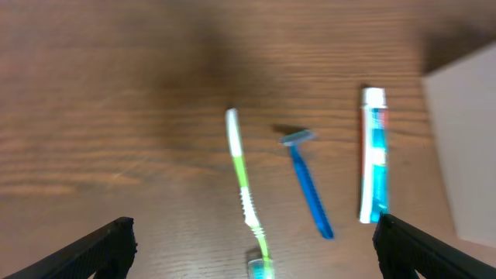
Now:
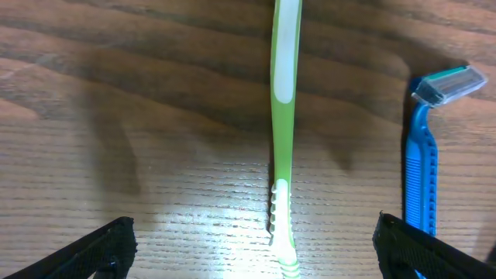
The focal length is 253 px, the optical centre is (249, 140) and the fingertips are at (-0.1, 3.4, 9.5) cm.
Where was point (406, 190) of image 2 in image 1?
[301, 186]
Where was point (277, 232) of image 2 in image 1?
[246, 212]
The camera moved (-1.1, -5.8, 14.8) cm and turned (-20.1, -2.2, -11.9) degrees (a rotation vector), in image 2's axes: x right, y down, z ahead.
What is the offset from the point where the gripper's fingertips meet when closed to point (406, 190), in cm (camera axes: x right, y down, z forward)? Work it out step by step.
In image 1: (301, 186)
Lens distortion: small
With the camera's turn undone = (301, 186) rotated by (20.1, 2.2, 11.9) degrees = (309, 108)
Disparity in x = 309 − 406 = -97 px
Pixels from centre = 309 − 249 = 60 px
Depth = (focal length × move right − pixels from centre × move ahead) / disparity = (253 × (-1.1) − 60 × 14.8) / (-97) = (-278.3 − 888) / (-97) = -1166.3 / (-97) = 12.0 cm
Right of the camera = (x − centre x) × depth / focal length = (406 − 249) × 12.0 / 253 = 7.4 cm
Down from the camera = (y − centre y) × depth / focal length = (190 − 140) × 12.0 / 253 = 2.4 cm
Offset = (right, down, depth) − fingertips = (7.4, 2.4, 12.0) − (-0.1, 3.4, 9.5) = (7.5, -1.0, 2.5) cm
Would closing now pinch that exact spot? no
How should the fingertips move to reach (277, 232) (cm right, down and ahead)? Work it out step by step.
In image 1: (246, 212)
Lens distortion: small
With the camera's turn undone = (246, 212) rotated by (20.1, 2.2, 11.9) degrees = (250, 121)
Disparity in y = 121 − 232 = -111 px
Pixels from centre = 121 − 140 = -19 px
Depth = (focal length × move down − pixels from centre × move ahead) / disparity = (253 × (-5.8) − (-19) × 14.8) / (-111) = (-1467.4 − (-281.2)) / (-111) = -1186.2 / (-111) = 10.7 cm
Right of the camera = (x − centre x) × depth / focal length = (277 − 249) × 10.7 / 253 = 1.2 cm
Down from the camera = (y − centre y) × depth / focal length = (232 − 140) × 10.7 / 253 = 3.9 cm
Offset = (right, down, depth) − fingertips = (1.2, 3.9, 10.7) − (-0.1, 3.4, 9.5) = (1.3, 0.5, 1.2) cm
Would closing now pinch that exact spot? maybe
